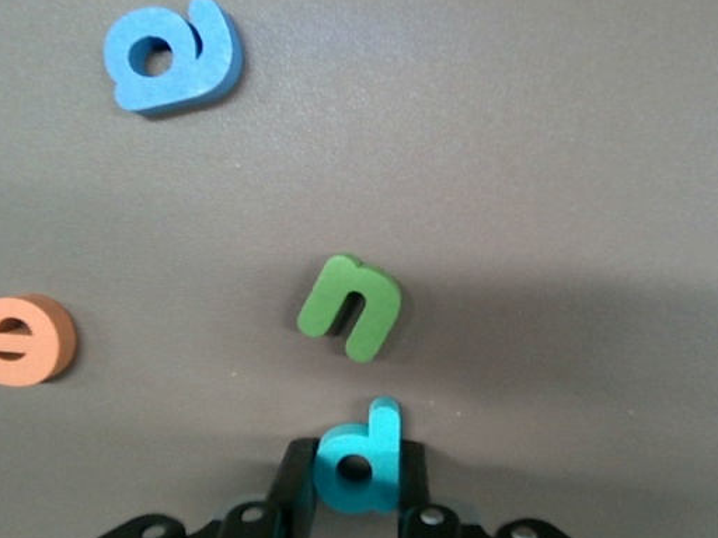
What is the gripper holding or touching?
A light blue letter d
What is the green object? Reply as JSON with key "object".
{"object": "letter n"}
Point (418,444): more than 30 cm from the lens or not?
no
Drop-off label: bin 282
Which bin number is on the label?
The label says bin 282.
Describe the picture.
Several colourful toy letters lie on a plain grey surface, with a black gripper at the bottom edge.
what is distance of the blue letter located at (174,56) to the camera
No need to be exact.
14 cm
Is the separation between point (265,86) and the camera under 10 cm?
no
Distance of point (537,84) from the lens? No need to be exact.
14 cm
